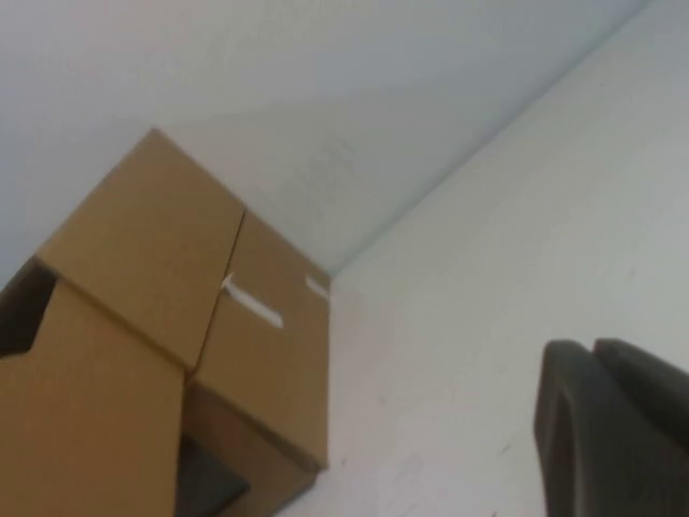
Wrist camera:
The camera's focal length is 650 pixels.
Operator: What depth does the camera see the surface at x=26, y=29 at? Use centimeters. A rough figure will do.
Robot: The camera is 65 cm from the surface at x=26, y=29.
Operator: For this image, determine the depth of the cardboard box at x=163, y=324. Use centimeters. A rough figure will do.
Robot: 48 cm from the camera.
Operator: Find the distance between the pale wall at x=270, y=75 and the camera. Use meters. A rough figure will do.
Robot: Maybe 0.66 m.
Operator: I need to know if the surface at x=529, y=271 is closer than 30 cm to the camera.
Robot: No
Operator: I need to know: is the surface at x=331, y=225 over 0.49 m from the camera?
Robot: Yes
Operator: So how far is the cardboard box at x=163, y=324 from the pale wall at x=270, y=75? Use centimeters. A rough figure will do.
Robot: Around 31 cm.
